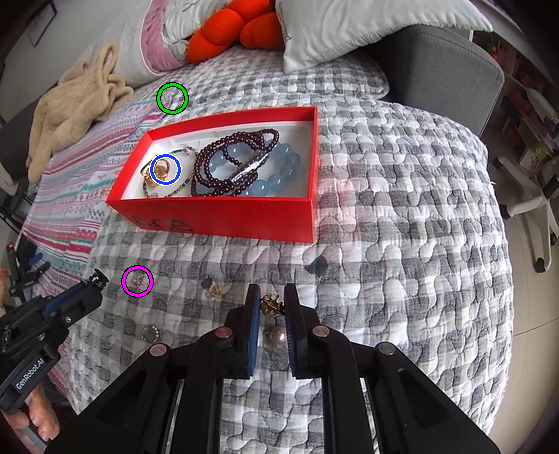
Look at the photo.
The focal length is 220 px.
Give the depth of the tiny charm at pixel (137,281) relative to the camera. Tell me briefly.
171 mm or so.
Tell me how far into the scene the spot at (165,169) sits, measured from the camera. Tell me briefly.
175 mm, roughly.
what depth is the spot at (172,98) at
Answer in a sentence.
The depth is 368 mm.
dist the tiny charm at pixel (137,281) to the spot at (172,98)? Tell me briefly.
Just about 412 mm.
